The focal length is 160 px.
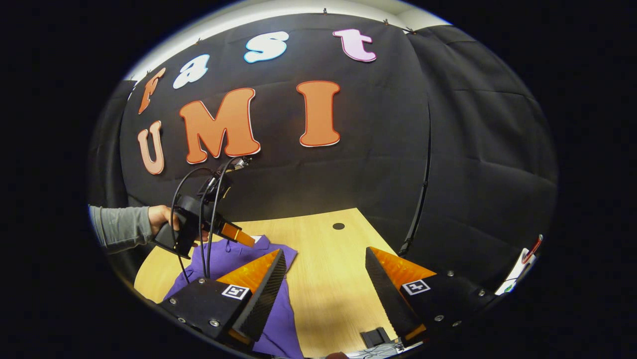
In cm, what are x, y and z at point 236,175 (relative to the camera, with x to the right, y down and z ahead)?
(-34.8, -4.3, 60.3)

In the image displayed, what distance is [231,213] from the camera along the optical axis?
695 millimetres

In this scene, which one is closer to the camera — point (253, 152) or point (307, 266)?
point (307, 266)

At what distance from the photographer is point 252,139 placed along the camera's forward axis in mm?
540

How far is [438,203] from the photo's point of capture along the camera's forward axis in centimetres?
65.3

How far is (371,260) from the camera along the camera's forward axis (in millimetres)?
127

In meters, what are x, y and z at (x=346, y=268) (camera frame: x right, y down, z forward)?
(0.081, 0.285, 0.421)

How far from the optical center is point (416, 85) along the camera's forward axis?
503mm

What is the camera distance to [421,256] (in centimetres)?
78.1

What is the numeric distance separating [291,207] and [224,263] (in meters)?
0.422

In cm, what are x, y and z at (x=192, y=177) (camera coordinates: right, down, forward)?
(-57.4, -3.9, 55.3)

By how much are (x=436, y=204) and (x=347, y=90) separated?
29.37 inches

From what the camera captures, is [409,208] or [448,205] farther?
[409,208]

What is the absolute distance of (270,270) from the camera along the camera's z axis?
10.5cm

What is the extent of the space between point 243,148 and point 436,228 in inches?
41.07

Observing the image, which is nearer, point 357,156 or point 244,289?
point 244,289

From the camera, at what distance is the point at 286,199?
0.710 meters

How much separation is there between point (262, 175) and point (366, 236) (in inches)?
19.61

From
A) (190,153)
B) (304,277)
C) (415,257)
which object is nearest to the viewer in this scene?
(304,277)

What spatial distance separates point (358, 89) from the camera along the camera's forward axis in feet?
1.703

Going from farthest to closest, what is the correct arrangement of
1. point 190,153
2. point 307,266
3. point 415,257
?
1. point 415,257
2. point 190,153
3. point 307,266

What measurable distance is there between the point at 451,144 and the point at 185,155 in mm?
1170

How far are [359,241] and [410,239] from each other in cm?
61.0
